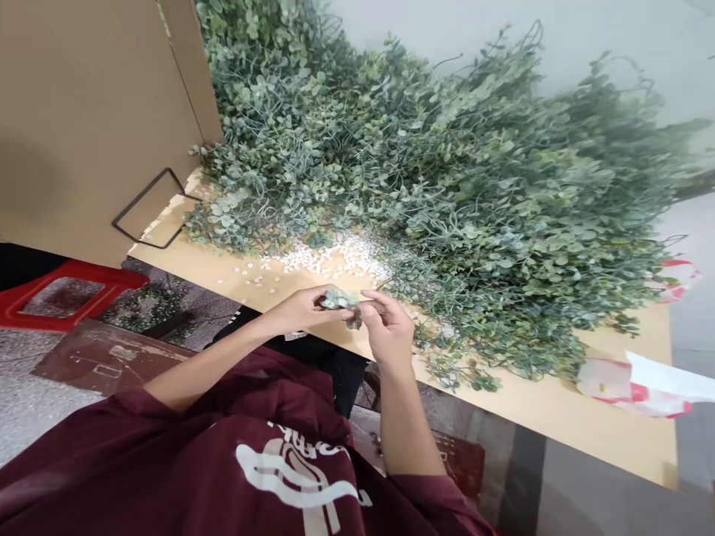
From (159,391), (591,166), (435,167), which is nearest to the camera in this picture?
(159,391)

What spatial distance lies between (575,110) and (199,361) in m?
0.711

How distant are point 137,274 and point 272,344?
900mm

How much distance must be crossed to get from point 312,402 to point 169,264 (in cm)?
40.5

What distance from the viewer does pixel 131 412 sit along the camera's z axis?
229mm

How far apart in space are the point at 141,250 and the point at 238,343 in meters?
0.282

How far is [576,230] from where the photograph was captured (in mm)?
380

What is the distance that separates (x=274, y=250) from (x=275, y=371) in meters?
0.319

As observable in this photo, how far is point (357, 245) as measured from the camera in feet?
1.606

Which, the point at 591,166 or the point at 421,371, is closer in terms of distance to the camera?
the point at 591,166

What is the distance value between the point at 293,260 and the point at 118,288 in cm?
95.2

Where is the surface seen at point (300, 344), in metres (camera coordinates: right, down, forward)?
(-0.135, 0.239, 0.539)

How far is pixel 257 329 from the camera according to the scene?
0.298 metres

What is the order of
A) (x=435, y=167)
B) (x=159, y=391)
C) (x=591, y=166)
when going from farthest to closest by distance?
1. (x=435, y=167)
2. (x=591, y=166)
3. (x=159, y=391)

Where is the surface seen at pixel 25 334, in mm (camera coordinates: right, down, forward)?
(-1442, 391, 727)

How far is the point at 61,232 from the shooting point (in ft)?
0.724

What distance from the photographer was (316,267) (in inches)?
17.37

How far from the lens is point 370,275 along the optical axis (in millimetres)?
481

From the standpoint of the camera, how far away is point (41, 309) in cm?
75.8

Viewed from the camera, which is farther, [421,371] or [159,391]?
[421,371]

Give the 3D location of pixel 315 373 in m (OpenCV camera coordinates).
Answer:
(-0.087, 0.287, 0.477)

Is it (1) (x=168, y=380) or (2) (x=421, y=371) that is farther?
(2) (x=421, y=371)

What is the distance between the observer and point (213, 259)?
374 millimetres
